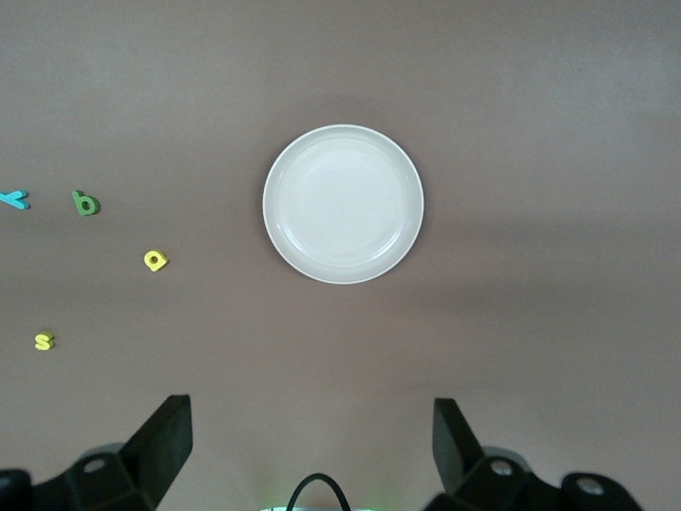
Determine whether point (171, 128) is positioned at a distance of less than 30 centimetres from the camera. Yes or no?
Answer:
no
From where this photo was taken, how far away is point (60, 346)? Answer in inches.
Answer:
23.2 inches or so.
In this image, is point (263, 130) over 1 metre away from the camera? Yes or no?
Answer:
no
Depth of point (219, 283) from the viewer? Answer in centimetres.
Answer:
That's 56.2 centimetres.
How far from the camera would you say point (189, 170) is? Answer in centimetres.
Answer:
The camera is 51.8 centimetres from point (189, 170).
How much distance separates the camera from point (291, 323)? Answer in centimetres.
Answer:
It's 57.8 centimetres away.
